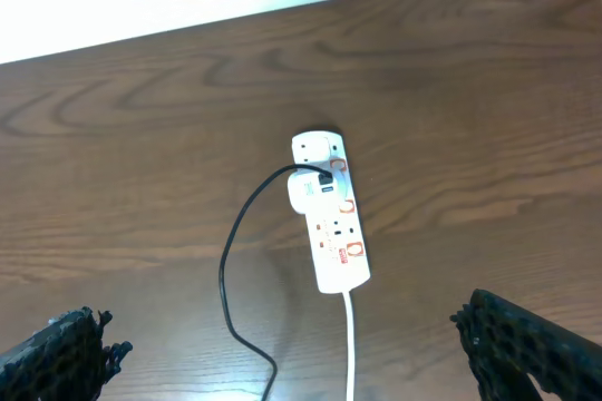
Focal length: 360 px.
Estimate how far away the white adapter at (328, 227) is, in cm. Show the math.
Actual span ≈ 20.9 cm
Opposite edges: (308, 131), (342, 292)
Apparent span = √((342 - 308)² + (292 - 131)²) = 165 px
Distance = focal length · actual span / apparent span = 360 · 20.9 / 165 = 45.6 cm
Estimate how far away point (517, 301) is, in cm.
44.3
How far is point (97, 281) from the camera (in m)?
0.499
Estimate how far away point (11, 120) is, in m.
0.557
